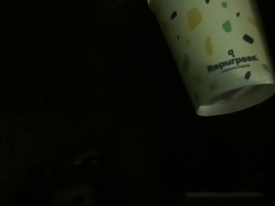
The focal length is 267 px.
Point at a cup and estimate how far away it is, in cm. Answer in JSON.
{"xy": [214, 40], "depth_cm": 18.5}
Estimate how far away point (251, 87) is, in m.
0.190
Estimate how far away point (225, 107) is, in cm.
21.6
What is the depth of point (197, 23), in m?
0.193
